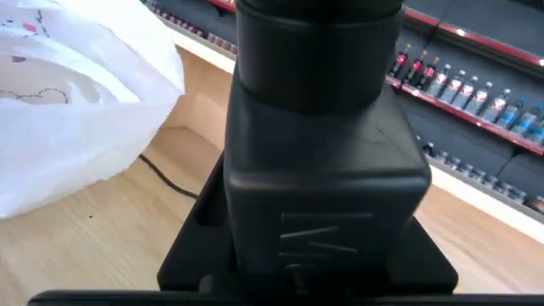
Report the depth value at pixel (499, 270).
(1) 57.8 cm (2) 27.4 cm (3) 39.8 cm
3
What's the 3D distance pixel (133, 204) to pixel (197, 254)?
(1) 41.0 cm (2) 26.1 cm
2
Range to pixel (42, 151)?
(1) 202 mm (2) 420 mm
1
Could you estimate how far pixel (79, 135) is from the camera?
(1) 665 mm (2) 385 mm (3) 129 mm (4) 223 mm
4
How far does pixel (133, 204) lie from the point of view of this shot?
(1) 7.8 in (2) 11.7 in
2
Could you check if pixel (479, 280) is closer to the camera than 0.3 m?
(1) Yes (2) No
2
